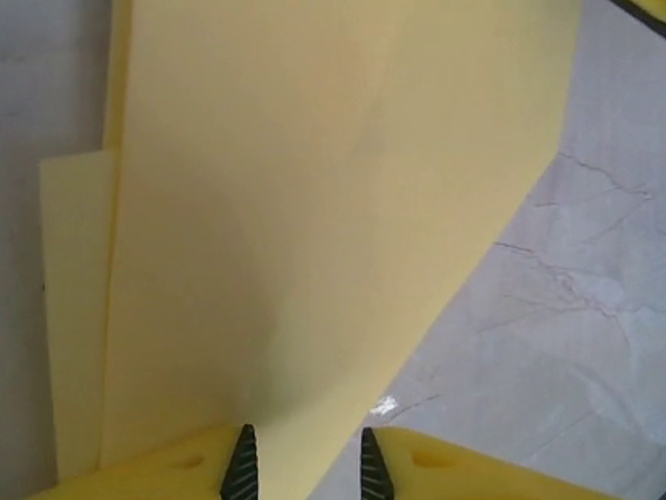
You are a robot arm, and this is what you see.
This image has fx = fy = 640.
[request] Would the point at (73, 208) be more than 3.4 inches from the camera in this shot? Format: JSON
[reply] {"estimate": false}
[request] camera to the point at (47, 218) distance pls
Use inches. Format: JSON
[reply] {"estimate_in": 2.6}
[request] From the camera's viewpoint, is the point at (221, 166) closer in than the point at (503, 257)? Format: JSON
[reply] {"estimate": true}
